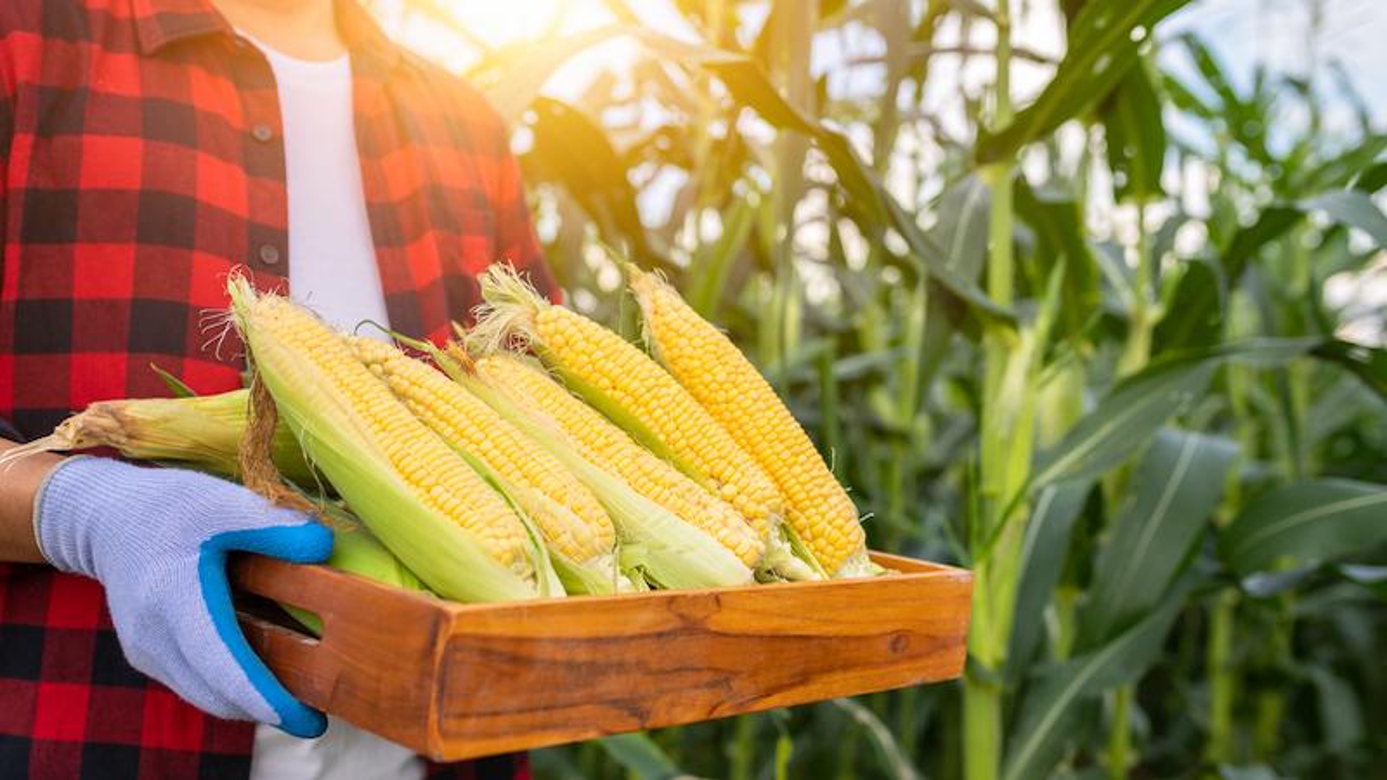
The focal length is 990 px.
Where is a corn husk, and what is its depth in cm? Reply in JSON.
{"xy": [371, 472], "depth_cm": 51.0}
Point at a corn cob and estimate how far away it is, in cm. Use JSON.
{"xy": [385, 460], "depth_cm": 52.3}
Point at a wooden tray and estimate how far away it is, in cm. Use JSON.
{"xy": [595, 652], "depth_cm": 44.7}
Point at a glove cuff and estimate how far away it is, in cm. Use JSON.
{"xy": [40, 505], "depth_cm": 56.0}
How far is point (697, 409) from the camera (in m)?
0.627
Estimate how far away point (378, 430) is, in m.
0.541
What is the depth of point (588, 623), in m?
0.442
